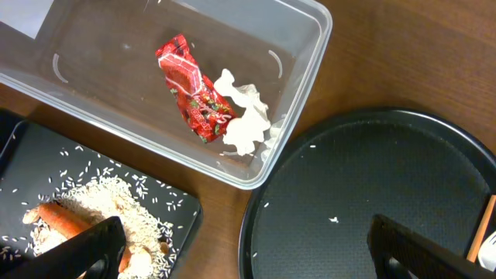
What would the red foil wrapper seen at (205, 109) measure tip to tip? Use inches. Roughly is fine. 5 inches.
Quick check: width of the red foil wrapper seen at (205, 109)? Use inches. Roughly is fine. 2 inches.
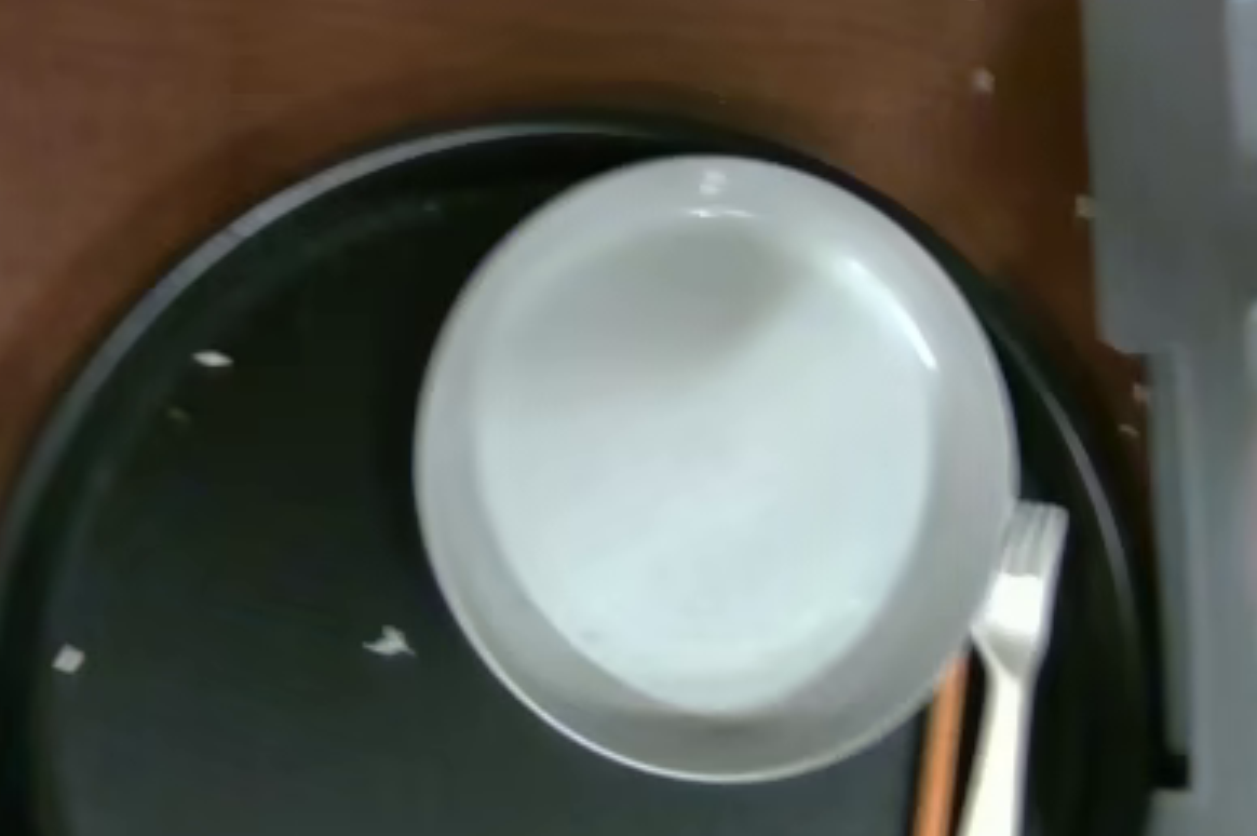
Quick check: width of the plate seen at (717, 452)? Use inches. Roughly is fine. 7 inches.
